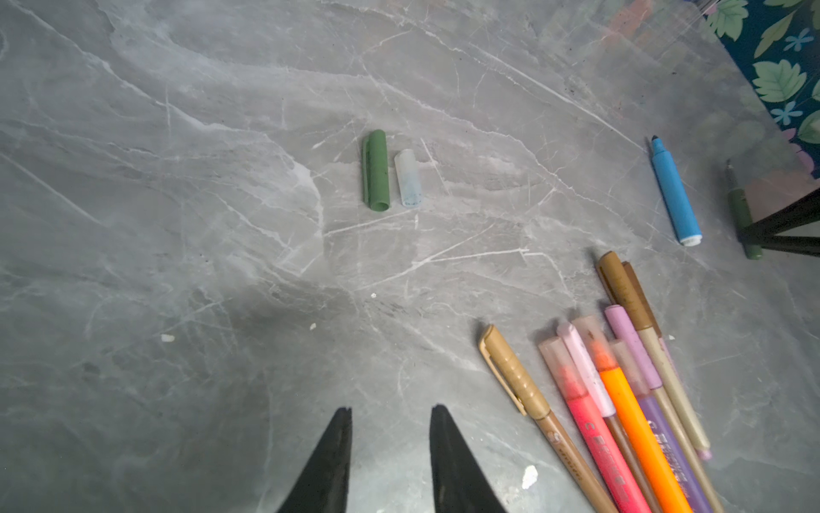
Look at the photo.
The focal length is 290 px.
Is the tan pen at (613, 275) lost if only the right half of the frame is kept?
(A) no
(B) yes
(A)
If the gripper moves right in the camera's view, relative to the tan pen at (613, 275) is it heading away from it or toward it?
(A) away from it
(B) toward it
(B)
